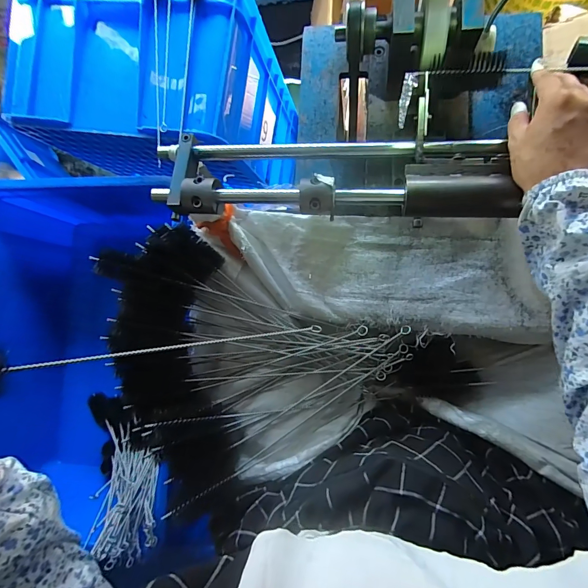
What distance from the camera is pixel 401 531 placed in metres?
0.33

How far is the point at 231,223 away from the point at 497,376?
0.41 meters

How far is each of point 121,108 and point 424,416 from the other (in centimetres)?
68.4

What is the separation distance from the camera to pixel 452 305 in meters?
0.43

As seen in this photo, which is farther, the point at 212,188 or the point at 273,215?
the point at 273,215

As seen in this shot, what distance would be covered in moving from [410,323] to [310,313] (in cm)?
12.5

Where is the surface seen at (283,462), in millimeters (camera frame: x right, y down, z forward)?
(-11, 198, 431)

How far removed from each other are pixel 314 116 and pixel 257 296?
0.848ft

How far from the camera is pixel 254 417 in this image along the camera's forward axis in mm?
462

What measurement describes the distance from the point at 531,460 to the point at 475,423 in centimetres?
6.3

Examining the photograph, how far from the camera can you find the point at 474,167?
338 millimetres

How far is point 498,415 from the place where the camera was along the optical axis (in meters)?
0.45

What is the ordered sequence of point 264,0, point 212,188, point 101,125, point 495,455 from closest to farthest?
1. point 212,188
2. point 495,455
3. point 101,125
4. point 264,0

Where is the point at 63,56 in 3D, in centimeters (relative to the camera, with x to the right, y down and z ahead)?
(-39.0, -40.5, 60.7)

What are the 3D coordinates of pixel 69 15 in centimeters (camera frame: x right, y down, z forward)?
(-37.9, -47.2, 60.0)

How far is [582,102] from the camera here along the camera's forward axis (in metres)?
0.27

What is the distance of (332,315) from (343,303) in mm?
21

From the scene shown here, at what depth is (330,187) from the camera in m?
0.35

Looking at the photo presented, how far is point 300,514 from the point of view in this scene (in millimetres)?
365

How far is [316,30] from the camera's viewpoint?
0.49 m

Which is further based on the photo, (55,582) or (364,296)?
(364,296)

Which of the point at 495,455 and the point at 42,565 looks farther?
the point at 495,455

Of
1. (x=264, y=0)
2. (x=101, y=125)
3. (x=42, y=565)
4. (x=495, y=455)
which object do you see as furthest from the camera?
(x=264, y=0)
